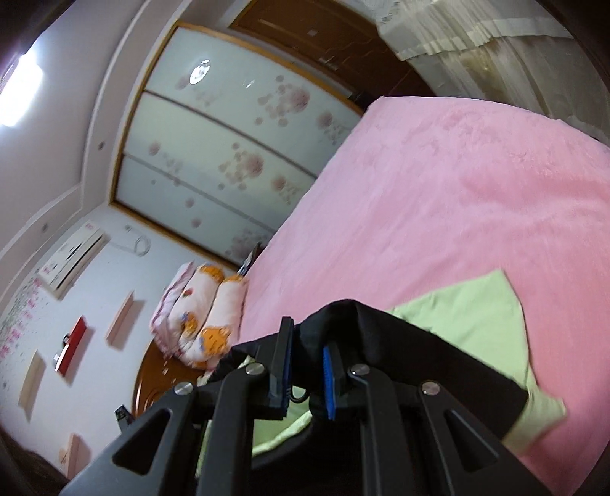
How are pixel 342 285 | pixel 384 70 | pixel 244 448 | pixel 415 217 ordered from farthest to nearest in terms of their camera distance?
pixel 384 70 → pixel 342 285 → pixel 415 217 → pixel 244 448

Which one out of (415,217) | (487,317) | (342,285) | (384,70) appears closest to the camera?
(487,317)

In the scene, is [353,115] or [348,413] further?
[353,115]

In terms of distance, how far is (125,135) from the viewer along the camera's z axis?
153.9cm

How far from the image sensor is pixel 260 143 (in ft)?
5.866

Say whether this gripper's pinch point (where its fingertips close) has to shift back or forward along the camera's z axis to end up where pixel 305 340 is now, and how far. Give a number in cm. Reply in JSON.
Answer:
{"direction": "back", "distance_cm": 2.7}

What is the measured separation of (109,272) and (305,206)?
1864 mm

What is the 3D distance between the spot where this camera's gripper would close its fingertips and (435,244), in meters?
0.340

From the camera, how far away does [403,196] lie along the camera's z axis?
521 millimetres

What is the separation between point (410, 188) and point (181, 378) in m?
1.726

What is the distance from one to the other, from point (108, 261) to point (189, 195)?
1.067 meters

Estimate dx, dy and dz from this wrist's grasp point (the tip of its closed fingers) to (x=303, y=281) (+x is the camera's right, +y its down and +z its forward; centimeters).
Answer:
(-0.8, 3.0, 69.5)

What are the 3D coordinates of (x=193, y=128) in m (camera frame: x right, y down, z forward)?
(-0.975, -1.172, 1.640)

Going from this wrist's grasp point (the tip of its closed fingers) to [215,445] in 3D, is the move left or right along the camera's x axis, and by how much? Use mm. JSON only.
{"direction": "left", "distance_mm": 24}

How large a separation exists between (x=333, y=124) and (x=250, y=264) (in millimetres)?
1436

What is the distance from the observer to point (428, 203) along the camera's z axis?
0.429m

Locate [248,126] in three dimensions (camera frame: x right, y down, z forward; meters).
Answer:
(-0.475, -1.132, 1.685)

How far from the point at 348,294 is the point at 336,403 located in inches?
19.36

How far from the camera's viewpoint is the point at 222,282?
5.234ft

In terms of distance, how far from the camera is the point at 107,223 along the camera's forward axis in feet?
6.065

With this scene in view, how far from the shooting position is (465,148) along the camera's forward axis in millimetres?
371

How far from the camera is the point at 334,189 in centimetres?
98.1

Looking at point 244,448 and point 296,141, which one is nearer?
point 244,448

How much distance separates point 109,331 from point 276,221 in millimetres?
1810

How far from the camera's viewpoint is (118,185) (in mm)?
1892

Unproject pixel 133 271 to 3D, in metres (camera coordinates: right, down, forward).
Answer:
(-1.622, 0.082, 1.778)

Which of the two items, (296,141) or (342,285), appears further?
(296,141)
